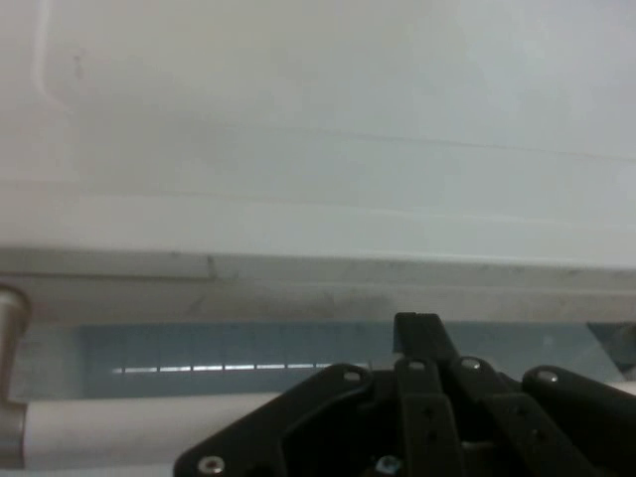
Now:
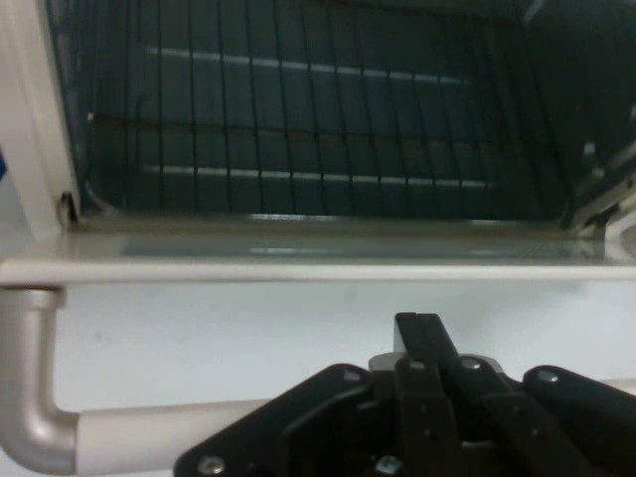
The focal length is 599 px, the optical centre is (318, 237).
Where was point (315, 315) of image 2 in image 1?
out of view
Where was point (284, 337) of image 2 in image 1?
out of view
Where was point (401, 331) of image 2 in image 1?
on the gripper
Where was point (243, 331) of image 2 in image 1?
out of view
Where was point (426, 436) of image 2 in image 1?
on the gripper
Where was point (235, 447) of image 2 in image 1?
on the gripper
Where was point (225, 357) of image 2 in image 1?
out of view
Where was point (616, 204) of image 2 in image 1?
hidden
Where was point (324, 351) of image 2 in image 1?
out of view
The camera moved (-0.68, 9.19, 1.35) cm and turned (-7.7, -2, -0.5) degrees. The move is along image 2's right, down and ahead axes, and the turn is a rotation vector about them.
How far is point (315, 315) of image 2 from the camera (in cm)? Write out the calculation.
In image 1: out of view, so can't triangulate
Estimated depth ≈ 46.6 cm
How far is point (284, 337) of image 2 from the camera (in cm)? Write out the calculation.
In image 1: out of view, so can't triangulate
Estimated depth ≈ 45.3 cm
